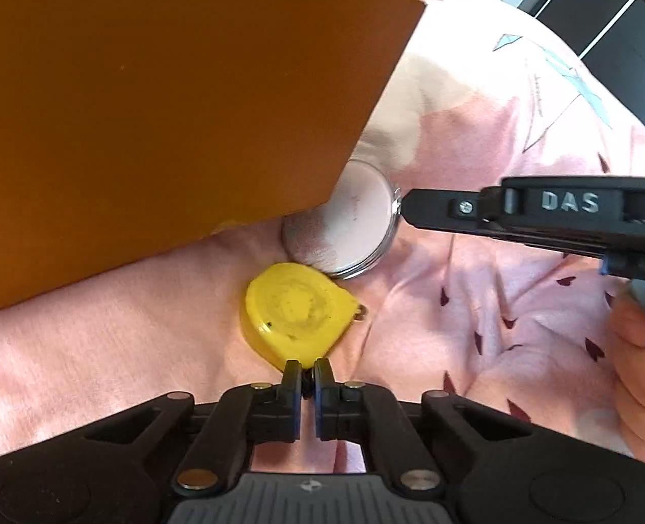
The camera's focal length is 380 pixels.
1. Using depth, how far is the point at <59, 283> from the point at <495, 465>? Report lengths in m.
Approx. 0.150m
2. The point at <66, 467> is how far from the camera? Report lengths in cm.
Approx. 5.1cm
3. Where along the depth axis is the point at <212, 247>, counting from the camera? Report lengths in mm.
Approx. 179mm
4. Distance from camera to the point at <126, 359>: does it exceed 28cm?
No
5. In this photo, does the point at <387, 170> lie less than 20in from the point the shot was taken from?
Yes
